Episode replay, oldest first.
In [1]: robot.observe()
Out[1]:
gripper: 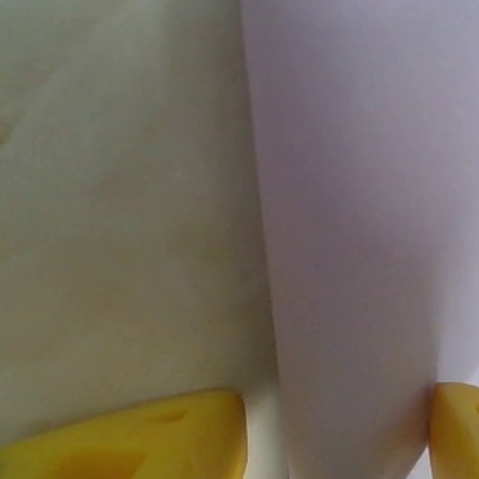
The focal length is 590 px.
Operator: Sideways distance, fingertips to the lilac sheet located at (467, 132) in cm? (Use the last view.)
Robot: right: 2.1
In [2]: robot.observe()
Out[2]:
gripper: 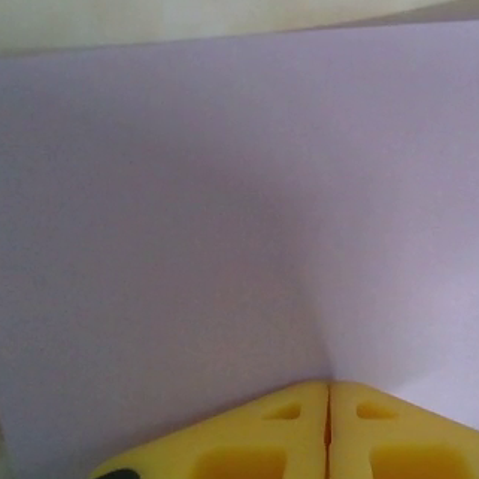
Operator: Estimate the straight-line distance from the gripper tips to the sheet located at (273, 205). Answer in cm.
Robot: 3.7
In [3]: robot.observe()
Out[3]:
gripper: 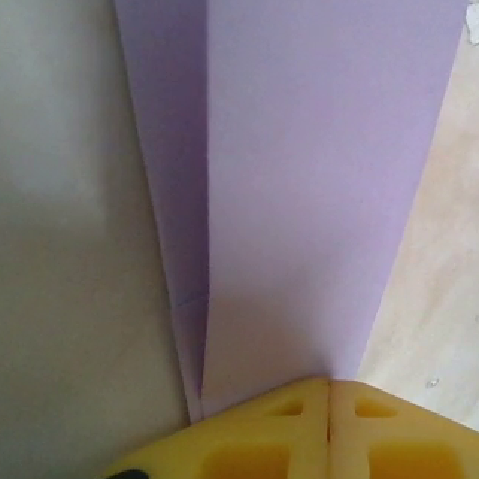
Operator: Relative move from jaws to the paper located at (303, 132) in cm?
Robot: left: 0.3 / up: 4.5 / forward: 0.6
